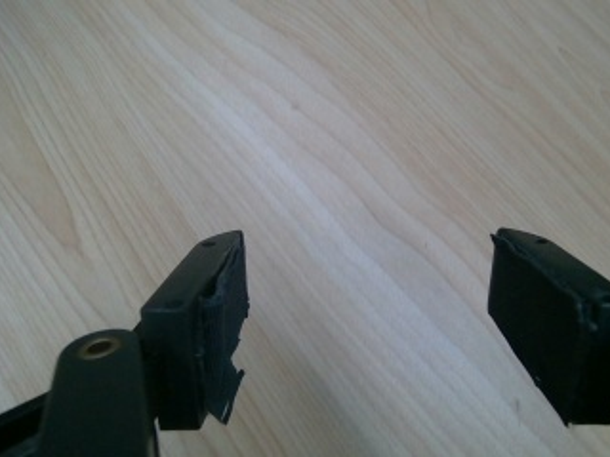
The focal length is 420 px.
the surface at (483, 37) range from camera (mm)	249
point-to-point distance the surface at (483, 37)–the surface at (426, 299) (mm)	177
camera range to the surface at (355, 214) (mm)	187
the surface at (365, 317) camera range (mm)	169
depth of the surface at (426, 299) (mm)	176
